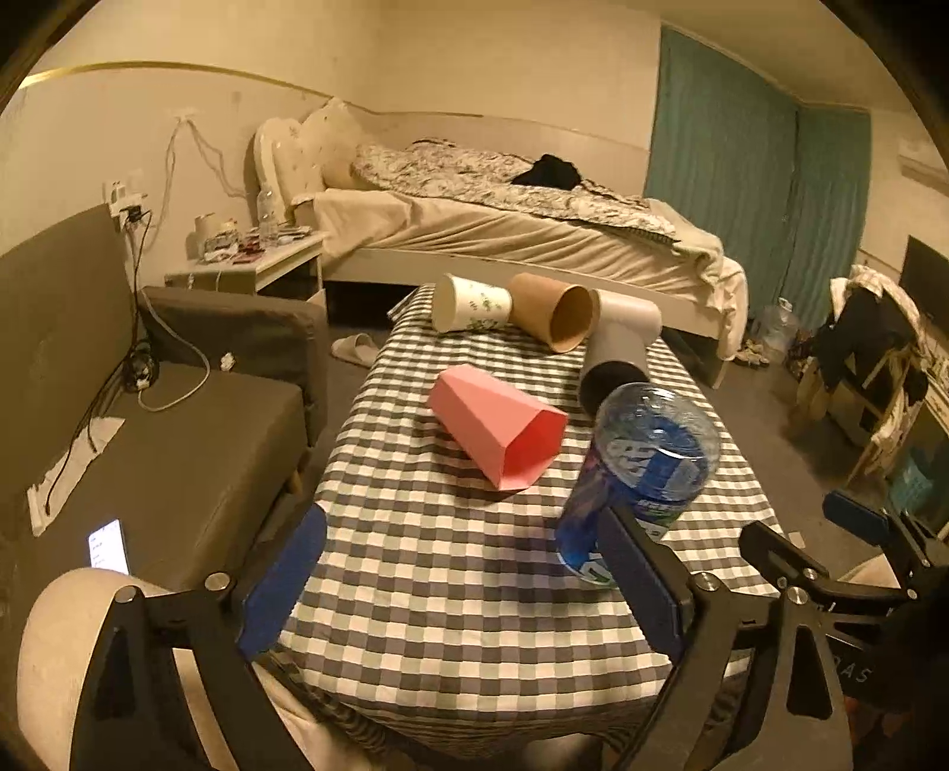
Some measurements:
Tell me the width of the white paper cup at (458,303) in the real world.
Around 0.059 m across.

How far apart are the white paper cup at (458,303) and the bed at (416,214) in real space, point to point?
Roughly 1.020 m in a straight line.

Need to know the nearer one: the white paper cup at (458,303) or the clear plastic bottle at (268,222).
It looks like the white paper cup is nearer.

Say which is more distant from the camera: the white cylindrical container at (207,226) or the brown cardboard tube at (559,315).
The white cylindrical container is the farther one.

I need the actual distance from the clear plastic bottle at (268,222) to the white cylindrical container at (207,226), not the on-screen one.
Around 0.206 m, point to point.

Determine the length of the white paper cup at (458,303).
Probably 0.097 m.

